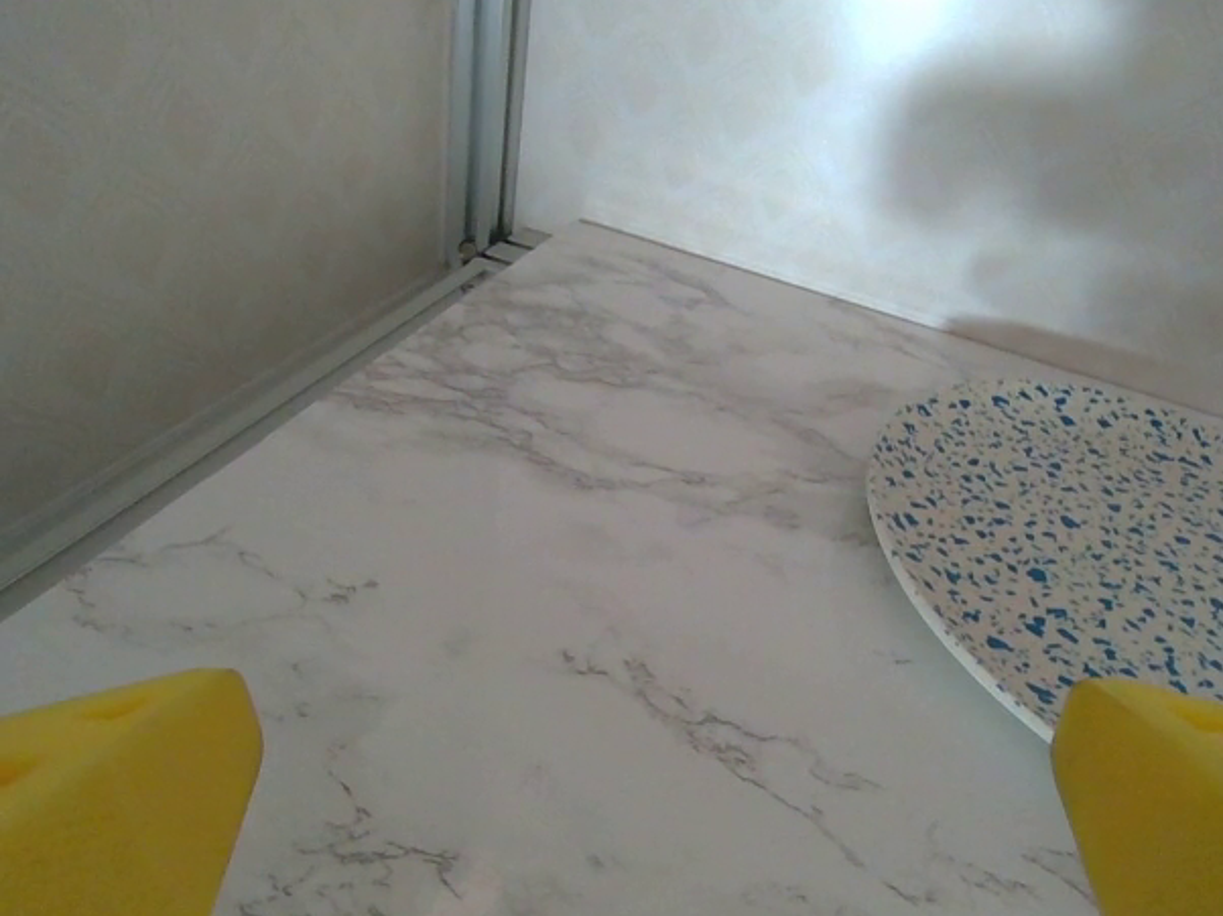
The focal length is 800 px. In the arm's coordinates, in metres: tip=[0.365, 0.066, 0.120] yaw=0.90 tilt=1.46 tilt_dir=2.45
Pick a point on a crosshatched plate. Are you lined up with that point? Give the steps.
Crosshatched plate: at (1077, 533)
Spot straight below the gripper: below the picture
Offset right in the picture: about 0.180 m
Offset up in the picture: about 0.176 m
Picture right, in the arm's axes = (cos(yaw), sin(yaw)) = (cos(0.90), sin(0.90)) = (0.622, 0.783)
Picture up, in the arm's axes = (-sin(yaw), cos(yaw)) = (-0.783, 0.622)
Move = offset right * picture right + offset up * picture up = 0.180 * (0.622, 0.783) + 0.176 * (-0.783, 0.622) = (-0.026, 0.250) m
Goal = tip + move = (0.365, 0.066) + (-0.026, 0.250) = (0.339, 0.316) m
Length of the move = sqrt((-0.026)^2 + 0.250^2) = 0.251 m
Lined up (within 0.02 m)? 0.251 >= 0.02, so no
